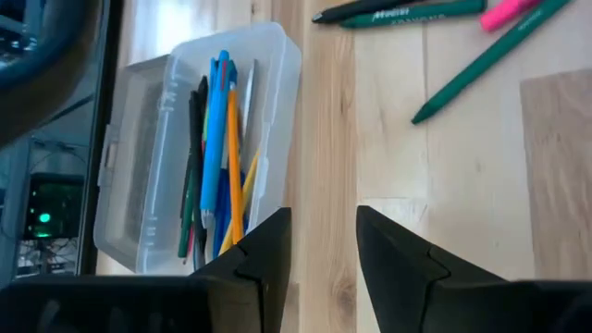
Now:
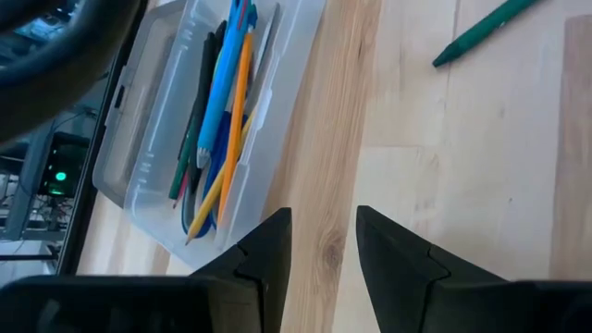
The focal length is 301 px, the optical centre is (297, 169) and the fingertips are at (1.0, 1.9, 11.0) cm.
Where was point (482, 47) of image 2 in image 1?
[452, 106]
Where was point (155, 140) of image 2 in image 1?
[156, 202]
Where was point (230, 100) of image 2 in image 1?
[224, 157]
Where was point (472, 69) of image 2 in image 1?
[447, 126]
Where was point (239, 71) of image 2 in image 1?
[228, 129]
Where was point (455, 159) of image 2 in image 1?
[443, 209]
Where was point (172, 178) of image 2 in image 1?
[179, 238]
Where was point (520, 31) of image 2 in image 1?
[481, 92]
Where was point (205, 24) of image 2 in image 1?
[187, 83]
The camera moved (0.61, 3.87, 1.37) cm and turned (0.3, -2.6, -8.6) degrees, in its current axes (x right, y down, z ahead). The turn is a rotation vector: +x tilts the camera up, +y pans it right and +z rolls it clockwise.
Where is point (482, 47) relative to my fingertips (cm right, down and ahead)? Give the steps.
Same point in image 1: (452, 106)
Lens distortion: small
Without the rotation = (452, 106) rotated by (-0.3, 2.6, 8.6) degrees = (477, 132)
Disparity in y = 132 - 47 = 85 px
Pixels from centre = 132 - 169 = -37 px
Depth = (focal length * move down - pixels from centre * move ahead) / disparity = (301 * 3.87 - (-37) * 1.37) / 85 = (1164.87 - (-50.69)) / 85 = 1215.56 / 85 = 14.3 cm
Right of the camera ~ 9.0 cm
Down from the camera ~ -5.8 cm
Offset = (right, down, depth) - fingertips = (9.0, -5.8, 14.3) - (1.0, 1.9, 11.0) = (8.0, -7.7, 3.3) cm
Would the fingertips close on that exact spot? no
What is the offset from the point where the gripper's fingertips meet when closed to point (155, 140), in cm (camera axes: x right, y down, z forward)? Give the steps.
Same point in image 1: (156, 202)
Lens distortion: small
Without the rotation = (156, 202) rotated by (-0.3, 2.6, 8.6) degrees = (169, 183)
Disparity in y = 183 - 140 = 43 px
Pixels from centre = 183 - 169 = 14 px
Depth = (focal length * move down - pixels from centre * move ahead) / disparity = (301 * 3.87 - 14 * 1.37) / 43 = (1164.87 - 19.18) / 43 = 1145.69 / 43 = 26.6 cm
Right of the camera = (x - centre x) * depth / focal length = (155 - 297) * 26.6 / 301 = -12.5 cm
Down from the camera = (y - centre y) * depth / focal length = (140 - 169) * 26.6 / 301 = -2.6 cm
Offset = (right, down, depth) - fingertips = (-12.5, -2.6, 26.6) - (1.0, 1.9, 11.0) = (-13.5, -4.5, 15.6) cm
Would the fingertips close on that exact spot? no
